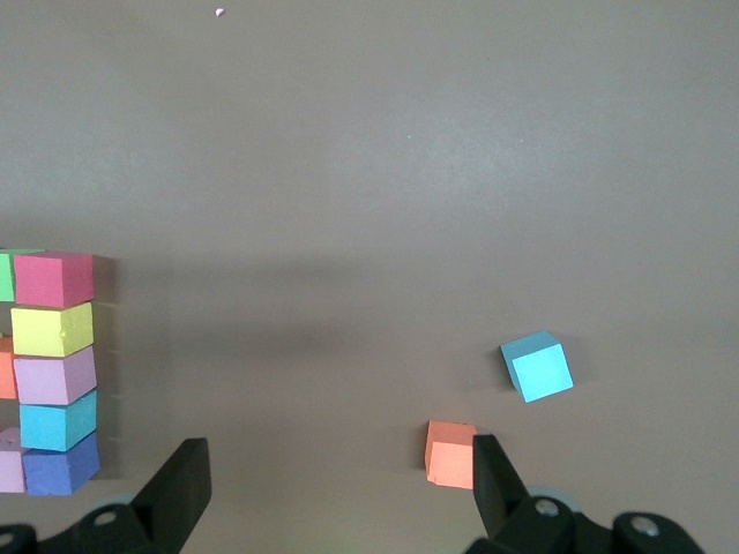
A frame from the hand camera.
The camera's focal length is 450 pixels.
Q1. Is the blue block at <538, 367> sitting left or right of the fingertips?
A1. Right, no doubt.

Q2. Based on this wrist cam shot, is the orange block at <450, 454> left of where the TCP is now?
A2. no

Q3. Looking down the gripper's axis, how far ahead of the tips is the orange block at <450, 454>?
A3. Close to 14.8in.

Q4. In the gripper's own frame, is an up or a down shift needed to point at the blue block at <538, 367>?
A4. It's down in the gripper's frame.

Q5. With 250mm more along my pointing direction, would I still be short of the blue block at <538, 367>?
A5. yes

